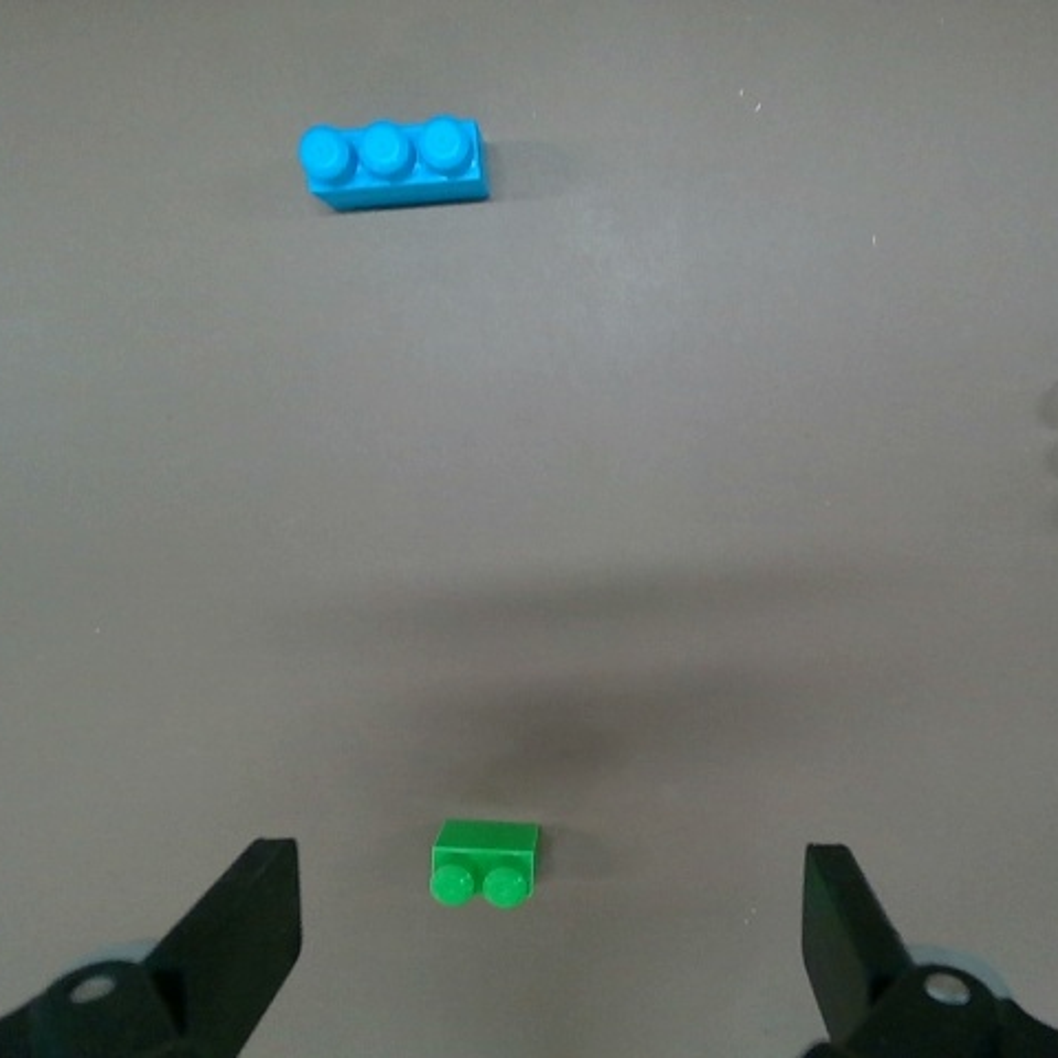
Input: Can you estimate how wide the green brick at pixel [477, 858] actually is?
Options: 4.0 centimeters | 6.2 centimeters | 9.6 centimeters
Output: 6.2 centimeters
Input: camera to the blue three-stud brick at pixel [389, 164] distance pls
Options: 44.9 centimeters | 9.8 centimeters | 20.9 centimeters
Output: 44.9 centimeters
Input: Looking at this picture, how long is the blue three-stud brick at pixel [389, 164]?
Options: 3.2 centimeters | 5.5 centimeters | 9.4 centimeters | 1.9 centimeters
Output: 9.4 centimeters
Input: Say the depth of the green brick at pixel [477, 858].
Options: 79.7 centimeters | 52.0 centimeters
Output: 52.0 centimeters
